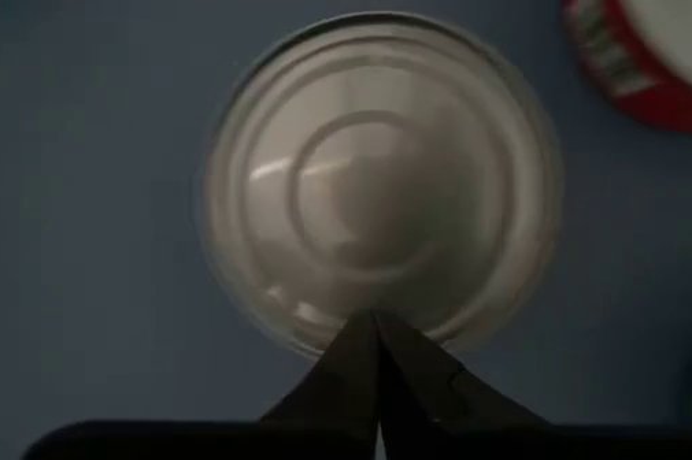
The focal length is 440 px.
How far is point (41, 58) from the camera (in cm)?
16.0
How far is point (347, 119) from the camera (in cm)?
11.5
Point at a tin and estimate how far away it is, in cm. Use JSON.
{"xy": [377, 178], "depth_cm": 11.6}
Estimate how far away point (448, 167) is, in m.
0.113
